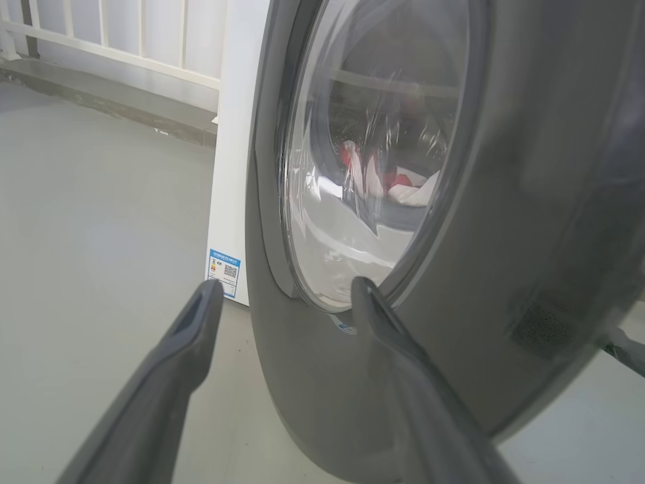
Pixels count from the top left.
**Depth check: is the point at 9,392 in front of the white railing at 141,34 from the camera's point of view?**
Yes

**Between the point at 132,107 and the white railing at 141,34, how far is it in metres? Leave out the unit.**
0.28

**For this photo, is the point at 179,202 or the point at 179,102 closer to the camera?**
point at 179,202

